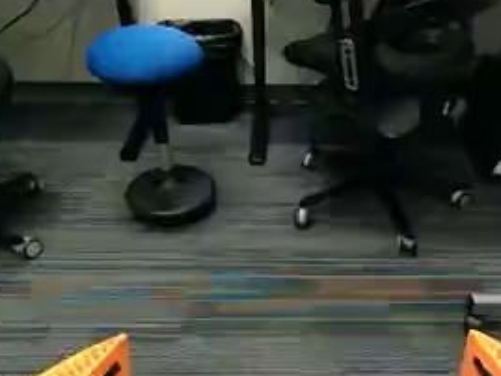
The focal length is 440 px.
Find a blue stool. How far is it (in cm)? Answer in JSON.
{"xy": [140, 58], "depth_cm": 114.6}
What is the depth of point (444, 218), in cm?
158.9
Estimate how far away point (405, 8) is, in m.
1.039
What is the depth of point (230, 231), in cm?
152.9
